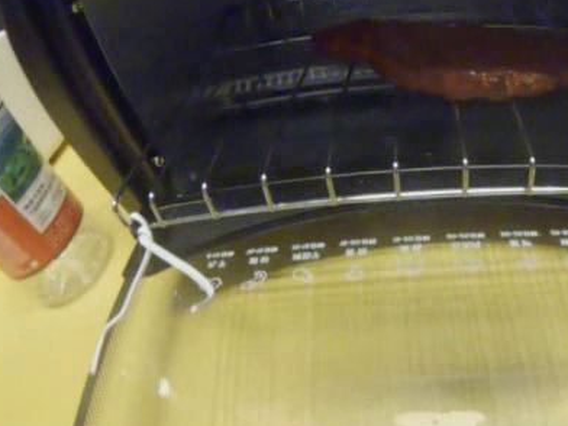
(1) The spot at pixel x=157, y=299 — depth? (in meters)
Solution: 0.234
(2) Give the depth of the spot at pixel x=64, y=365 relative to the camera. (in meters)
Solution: 0.230
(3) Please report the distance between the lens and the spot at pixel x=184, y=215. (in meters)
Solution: 0.214
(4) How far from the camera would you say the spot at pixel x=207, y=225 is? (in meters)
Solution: 0.220
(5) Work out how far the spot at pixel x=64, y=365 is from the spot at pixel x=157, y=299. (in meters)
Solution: 0.073
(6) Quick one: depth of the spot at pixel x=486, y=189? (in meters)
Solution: 0.175
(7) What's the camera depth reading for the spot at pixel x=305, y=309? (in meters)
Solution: 0.199
